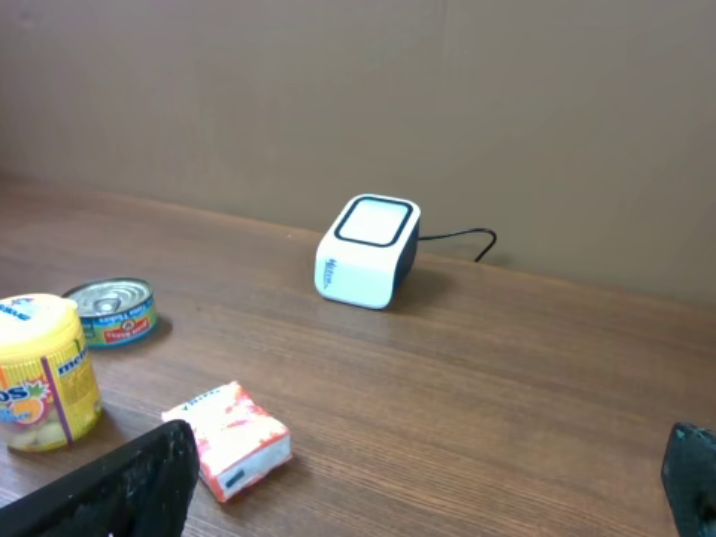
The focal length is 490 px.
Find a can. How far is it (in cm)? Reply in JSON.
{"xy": [23, 334], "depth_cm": 29.0}
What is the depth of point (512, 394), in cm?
40.7
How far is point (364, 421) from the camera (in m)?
0.364
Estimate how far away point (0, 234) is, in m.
0.613
